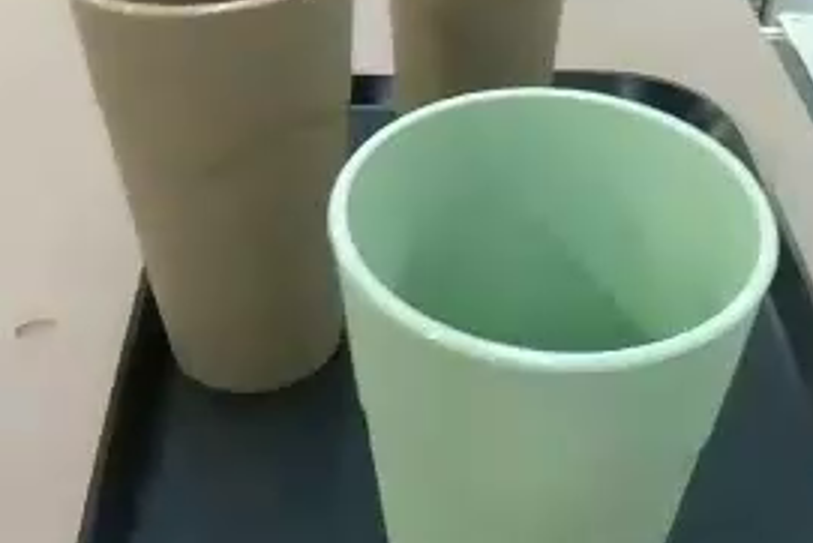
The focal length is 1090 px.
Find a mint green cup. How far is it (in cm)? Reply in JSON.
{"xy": [556, 259], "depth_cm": 26.3}
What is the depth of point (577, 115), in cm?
24.1
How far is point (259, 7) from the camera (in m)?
0.271
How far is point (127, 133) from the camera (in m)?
0.299
